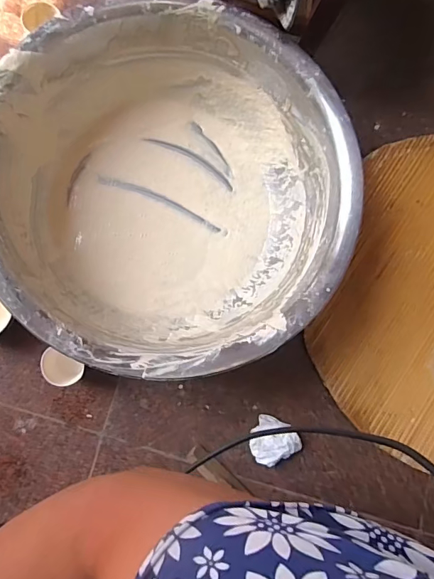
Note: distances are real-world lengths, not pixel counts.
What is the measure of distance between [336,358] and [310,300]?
23.6 centimetres

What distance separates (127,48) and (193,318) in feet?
1.668

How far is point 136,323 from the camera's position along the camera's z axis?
0.769 m

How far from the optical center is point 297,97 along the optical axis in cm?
72.2

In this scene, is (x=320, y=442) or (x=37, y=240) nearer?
(x=37, y=240)

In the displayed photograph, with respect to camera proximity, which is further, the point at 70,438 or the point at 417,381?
the point at 417,381

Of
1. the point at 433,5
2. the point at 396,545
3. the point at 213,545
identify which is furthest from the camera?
the point at 433,5

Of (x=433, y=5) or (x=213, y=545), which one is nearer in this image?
(x=213, y=545)

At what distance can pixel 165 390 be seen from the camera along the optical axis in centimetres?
79.3

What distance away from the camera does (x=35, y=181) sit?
74.4 cm

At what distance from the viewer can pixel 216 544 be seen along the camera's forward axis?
0.201 m

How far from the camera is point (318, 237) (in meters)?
0.726

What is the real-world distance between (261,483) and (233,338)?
329 millimetres

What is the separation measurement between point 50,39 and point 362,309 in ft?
2.423

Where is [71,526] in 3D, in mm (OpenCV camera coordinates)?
(-99, 159, 279)

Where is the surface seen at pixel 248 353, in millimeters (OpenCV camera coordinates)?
(43, 91, 620)

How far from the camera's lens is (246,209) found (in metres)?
0.849

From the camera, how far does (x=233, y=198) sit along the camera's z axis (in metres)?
0.848

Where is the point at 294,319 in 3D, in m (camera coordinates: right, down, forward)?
(0.112, 0.043, 0.638)

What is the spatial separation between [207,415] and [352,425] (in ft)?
0.901

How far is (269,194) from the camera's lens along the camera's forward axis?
85.3cm

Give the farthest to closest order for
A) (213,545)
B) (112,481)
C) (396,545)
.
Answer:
(112,481) > (396,545) > (213,545)

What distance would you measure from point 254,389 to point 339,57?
0.695m
